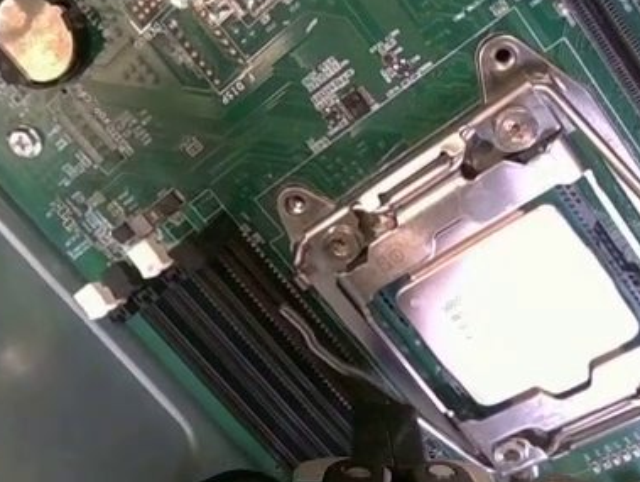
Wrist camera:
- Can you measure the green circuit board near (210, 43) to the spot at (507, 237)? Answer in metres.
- 0.076 metres.
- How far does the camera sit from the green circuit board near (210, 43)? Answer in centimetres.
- 14.4 centimetres.
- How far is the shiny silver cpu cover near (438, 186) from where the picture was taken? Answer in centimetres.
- 14.0 centimetres.
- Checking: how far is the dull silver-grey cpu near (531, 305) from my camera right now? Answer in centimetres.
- 14.5 centimetres.
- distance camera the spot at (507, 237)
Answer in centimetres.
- 14.0 centimetres.
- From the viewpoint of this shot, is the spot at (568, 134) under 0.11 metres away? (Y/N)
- N.
